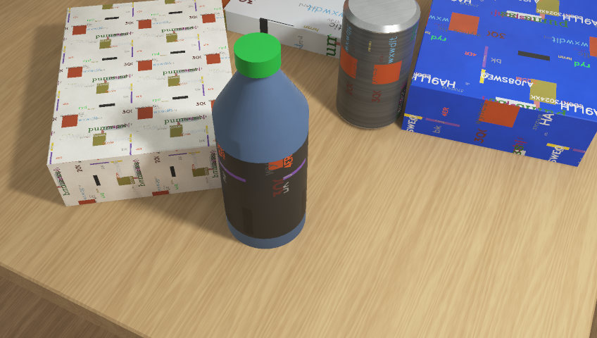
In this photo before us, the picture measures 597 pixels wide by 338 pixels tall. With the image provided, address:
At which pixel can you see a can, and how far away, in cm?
[375,60], 52.8 cm

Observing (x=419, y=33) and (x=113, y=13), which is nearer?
(x=113, y=13)

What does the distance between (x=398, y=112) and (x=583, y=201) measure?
183 millimetres

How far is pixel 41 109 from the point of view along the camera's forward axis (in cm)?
61.1

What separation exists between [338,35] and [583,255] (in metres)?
0.319

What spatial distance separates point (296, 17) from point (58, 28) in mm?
270

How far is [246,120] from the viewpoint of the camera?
0.407m

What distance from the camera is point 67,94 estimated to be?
0.543 m

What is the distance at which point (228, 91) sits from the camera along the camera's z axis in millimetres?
413

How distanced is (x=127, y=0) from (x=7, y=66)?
0.526 ft

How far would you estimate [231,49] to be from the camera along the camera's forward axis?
67.4cm

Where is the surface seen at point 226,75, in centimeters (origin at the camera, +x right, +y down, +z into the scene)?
(-6.6, -8.5, 56.0)

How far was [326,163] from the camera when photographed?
22.42 inches

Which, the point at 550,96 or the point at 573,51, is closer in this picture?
the point at 550,96

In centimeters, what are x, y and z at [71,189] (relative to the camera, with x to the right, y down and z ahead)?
(-19.1, 1.7, 51.8)

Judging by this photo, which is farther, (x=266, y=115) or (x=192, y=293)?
(x=192, y=293)

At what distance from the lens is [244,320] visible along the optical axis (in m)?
0.467

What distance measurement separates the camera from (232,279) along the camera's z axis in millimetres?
489
